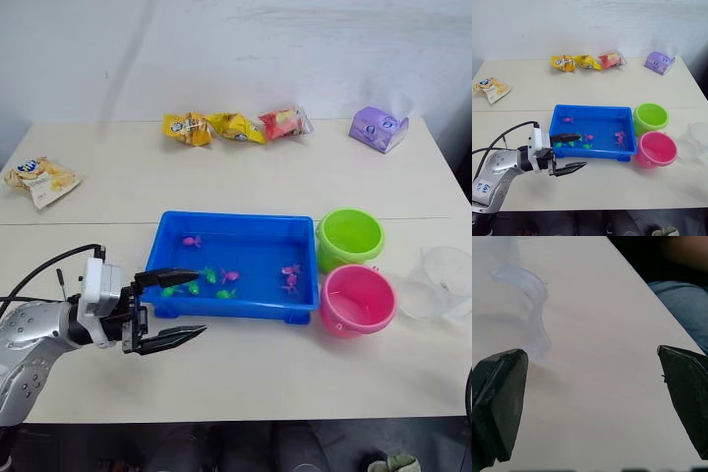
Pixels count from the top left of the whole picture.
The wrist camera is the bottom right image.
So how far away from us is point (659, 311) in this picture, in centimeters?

Approximately 25.5 cm.

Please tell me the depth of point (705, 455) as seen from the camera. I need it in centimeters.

6.6 cm.

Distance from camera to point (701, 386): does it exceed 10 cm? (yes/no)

No.

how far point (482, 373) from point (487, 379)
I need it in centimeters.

Estimated: 0.4 cm.

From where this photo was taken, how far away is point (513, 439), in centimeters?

Estimated at 7.3 cm.

